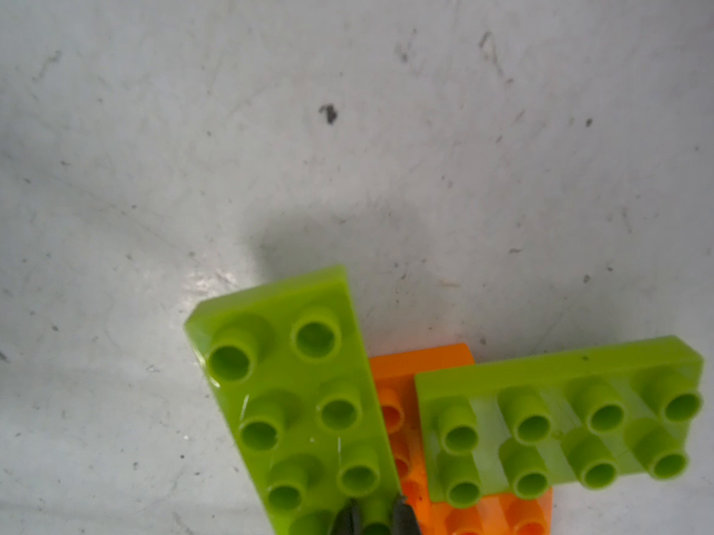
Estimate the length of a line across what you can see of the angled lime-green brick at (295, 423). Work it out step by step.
Physical span: about 2.9 cm
Endpoints: (235, 439), (377, 402)
Span in the image = sqrt((377 - 235)^2 + (439 - 402)^2) = 147 px
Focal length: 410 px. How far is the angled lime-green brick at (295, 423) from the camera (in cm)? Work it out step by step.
Depth = focal length * physical span / span in the image = 410 * 2.9 / 147 = 8.1 cm
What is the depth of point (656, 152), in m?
0.094
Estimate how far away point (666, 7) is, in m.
0.083
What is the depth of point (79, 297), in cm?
10.0
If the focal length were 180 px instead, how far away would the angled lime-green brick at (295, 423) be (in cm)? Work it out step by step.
Depth = focal length * physical span / span in the image = 180 * 2.9 / 147 = 3.6 cm
